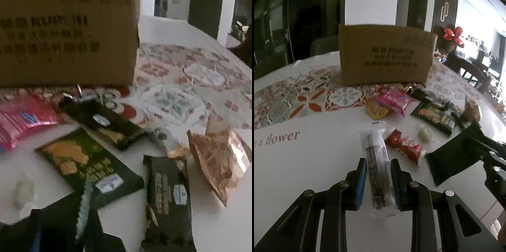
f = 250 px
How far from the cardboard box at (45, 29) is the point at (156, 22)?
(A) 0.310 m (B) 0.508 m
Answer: (B) 0.508 m
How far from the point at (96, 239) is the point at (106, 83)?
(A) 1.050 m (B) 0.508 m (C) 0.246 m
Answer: (C) 0.246 m
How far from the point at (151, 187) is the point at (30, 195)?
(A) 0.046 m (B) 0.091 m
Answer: (B) 0.091 m
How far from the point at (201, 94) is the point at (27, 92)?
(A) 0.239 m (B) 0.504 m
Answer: (A) 0.239 m
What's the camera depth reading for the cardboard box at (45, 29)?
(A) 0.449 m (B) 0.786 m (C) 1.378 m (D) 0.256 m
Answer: (D) 0.256 m
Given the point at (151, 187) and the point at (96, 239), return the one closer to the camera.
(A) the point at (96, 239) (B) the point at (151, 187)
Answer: (A) the point at (96, 239)
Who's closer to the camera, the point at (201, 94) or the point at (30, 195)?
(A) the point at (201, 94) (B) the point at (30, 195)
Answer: (B) the point at (30, 195)
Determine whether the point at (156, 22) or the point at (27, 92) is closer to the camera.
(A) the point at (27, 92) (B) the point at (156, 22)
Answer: (A) the point at (27, 92)
